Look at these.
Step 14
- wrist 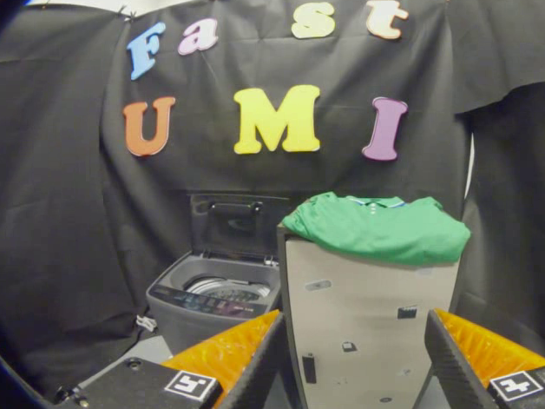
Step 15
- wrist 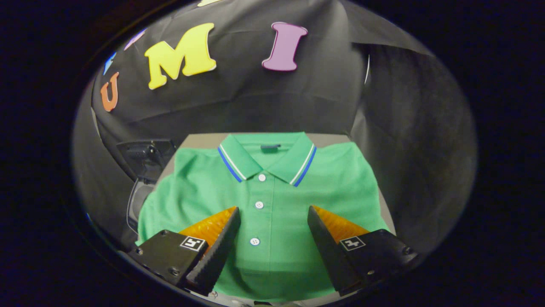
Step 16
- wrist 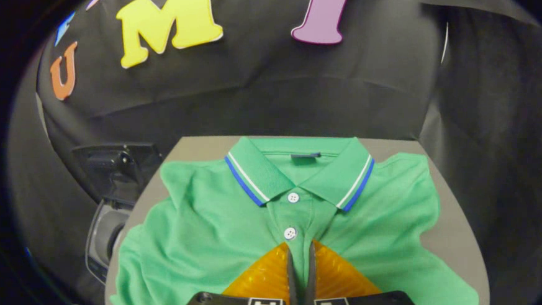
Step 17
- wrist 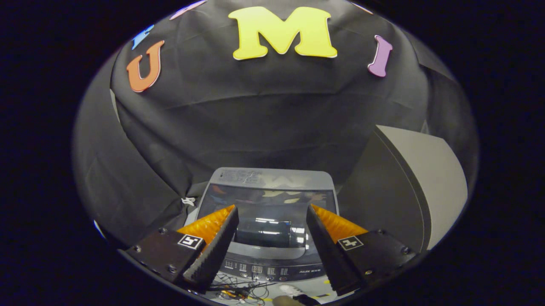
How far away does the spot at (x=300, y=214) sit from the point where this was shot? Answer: 11.3 inches
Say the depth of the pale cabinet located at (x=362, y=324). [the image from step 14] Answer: 20.9 inches
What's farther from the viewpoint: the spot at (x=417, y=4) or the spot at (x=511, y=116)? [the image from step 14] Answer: The spot at (x=417, y=4)
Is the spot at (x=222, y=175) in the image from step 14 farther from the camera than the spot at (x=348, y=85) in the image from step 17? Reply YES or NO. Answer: YES
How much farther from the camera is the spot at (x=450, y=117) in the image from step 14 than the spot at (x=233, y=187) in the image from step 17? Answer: 21.4 inches
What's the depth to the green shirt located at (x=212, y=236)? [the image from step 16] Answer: 5.7 inches
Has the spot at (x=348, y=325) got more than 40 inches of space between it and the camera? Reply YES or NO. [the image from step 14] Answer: NO
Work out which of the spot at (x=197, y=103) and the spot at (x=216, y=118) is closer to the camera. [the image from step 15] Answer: The spot at (x=197, y=103)
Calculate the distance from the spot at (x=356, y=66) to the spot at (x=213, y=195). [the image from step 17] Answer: 27.4 inches
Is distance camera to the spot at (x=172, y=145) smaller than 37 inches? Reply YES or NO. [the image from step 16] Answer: YES
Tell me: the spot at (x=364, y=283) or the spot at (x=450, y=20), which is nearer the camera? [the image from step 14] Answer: The spot at (x=364, y=283)
